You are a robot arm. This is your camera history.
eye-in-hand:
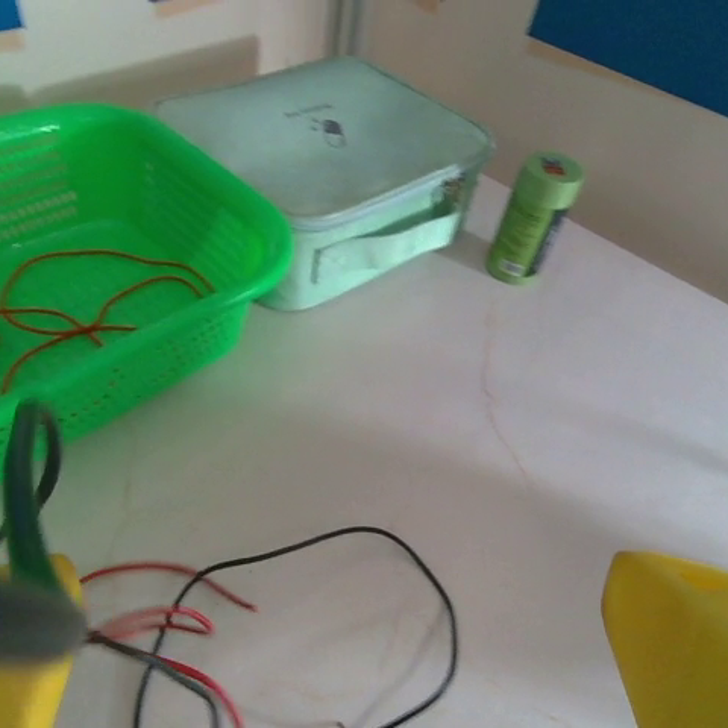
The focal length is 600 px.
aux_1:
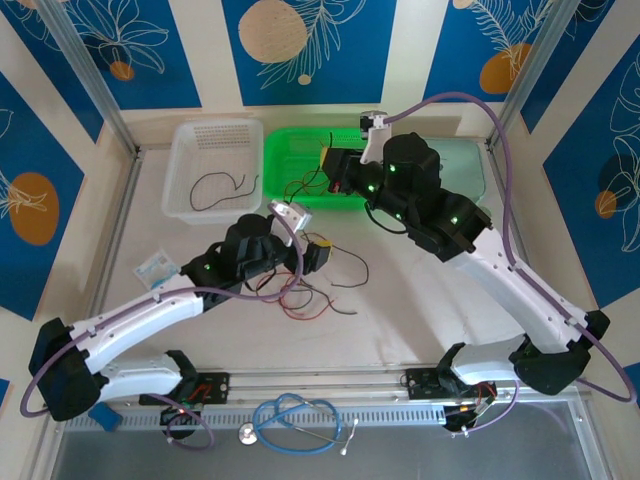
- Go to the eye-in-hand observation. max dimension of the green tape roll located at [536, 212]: 114 mm
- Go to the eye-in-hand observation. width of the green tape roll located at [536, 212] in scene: 48 mm
